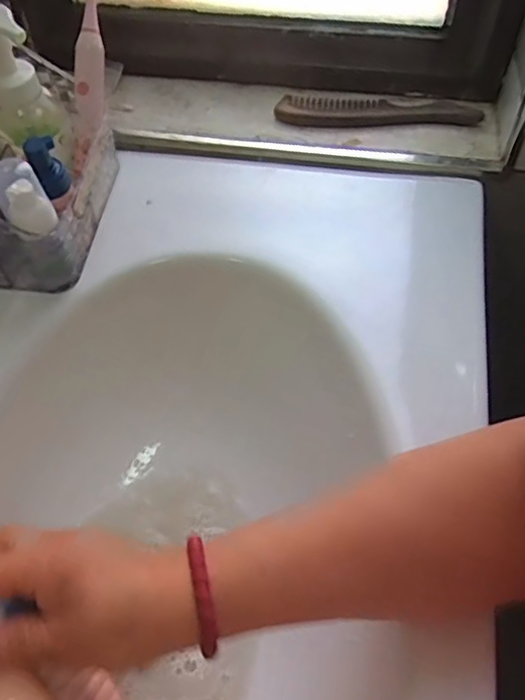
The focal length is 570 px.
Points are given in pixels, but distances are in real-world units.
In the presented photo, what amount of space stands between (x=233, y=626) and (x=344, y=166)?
1.399ft

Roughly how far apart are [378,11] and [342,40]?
2.291 ft

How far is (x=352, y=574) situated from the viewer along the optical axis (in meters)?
0.267

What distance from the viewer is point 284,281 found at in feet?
1.546

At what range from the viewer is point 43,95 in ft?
1.568

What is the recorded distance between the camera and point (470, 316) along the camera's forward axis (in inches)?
18.96

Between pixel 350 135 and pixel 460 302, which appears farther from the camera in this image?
pixel 350 135

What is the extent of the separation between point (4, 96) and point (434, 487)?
0.426 metres

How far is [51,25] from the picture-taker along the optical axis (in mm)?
607

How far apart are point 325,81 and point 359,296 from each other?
10.13 inches

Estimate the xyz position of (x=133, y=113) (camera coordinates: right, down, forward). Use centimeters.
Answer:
(-13.2, -24.2, 58.6)

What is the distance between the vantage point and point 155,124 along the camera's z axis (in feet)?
1.895

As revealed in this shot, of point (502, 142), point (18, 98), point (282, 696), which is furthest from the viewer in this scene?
point (502, 142)

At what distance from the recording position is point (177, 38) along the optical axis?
23.42 inches

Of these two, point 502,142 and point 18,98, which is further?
point 502,142

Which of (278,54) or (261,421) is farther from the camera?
(278,54)

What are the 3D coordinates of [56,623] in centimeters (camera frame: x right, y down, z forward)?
(-9.1, 12.2, 25.2)

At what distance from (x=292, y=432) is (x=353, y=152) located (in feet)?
0.886

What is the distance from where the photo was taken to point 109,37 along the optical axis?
23.80 inches

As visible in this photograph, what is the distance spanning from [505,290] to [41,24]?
1.852ft

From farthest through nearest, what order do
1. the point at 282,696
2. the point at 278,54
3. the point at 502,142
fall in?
1. the point at 278,54
2. the point at 502,142
3. the point at 282,696

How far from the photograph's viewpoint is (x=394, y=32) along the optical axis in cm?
55.6

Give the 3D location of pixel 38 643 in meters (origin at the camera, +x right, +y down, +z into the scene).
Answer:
(-0.099, 0.130, 0.250)
